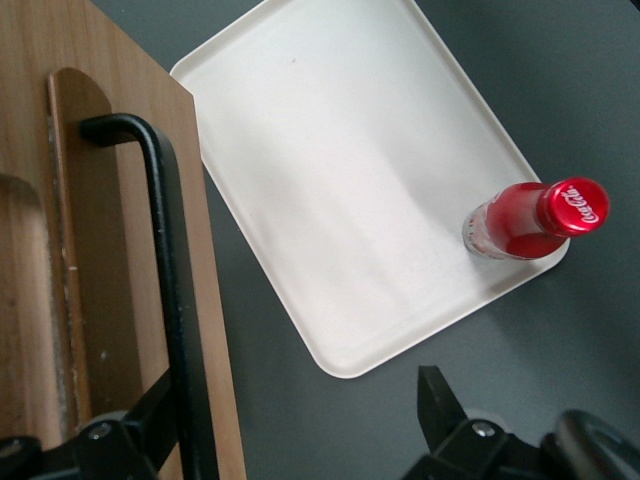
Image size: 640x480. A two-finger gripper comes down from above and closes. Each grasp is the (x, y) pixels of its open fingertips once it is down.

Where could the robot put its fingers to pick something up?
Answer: [[533, 169], [560, 259]]

